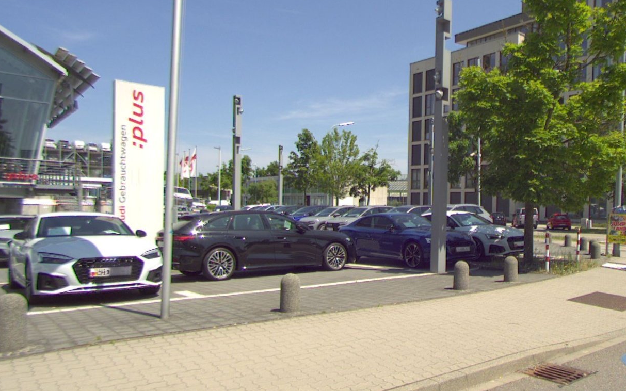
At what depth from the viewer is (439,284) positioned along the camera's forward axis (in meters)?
8.95

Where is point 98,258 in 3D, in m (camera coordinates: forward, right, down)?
(7.95, -3.09, 0.90)

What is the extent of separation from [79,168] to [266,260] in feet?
45.9

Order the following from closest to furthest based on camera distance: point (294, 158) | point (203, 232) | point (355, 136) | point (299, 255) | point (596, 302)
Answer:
point (596, 302) → point (203, 232) → point (299, 255) → point (355, 136) → point (294, 158)

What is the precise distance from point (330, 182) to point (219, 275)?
25.0 m

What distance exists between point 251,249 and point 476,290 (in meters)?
5.13

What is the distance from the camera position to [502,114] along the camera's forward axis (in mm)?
11465

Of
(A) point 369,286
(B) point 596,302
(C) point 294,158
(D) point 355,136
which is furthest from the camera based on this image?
(C) point 294,158

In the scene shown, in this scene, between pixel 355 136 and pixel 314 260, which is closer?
pixel 314 260

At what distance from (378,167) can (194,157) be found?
123 ft

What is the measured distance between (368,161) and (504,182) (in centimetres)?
3086

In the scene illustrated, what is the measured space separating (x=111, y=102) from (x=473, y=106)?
28.5 feet

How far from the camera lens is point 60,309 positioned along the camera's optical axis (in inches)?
290

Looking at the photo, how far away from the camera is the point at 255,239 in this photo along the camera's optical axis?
1120cm

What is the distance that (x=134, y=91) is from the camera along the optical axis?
1314 centimetres

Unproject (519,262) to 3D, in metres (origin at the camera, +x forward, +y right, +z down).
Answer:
(11.36, 4.80, 1.49)

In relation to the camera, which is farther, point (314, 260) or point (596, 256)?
point (596, 256)

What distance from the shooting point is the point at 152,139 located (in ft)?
43.8

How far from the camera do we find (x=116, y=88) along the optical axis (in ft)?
42.3

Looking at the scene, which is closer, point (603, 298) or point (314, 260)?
point (603, 298)

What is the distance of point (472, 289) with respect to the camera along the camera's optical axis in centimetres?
818

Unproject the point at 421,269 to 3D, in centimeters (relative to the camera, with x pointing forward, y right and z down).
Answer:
(1192, 259, 168)

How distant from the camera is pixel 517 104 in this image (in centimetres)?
1061
